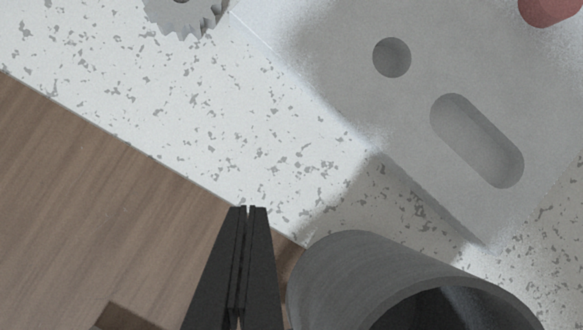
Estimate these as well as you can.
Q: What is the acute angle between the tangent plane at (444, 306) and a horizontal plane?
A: around 90°
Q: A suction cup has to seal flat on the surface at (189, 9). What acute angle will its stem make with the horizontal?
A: around 90°
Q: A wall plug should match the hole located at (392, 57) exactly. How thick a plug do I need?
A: around 0.02 m
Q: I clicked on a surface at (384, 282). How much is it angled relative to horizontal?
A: around 90°
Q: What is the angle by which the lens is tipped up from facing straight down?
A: around 8°
